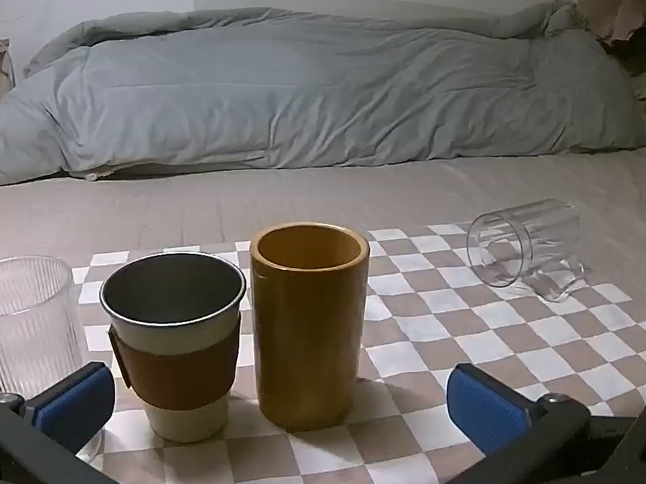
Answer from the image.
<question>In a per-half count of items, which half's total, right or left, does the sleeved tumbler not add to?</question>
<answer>right</answer>
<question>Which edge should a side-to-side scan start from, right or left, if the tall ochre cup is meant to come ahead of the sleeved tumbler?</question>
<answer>right</answer>
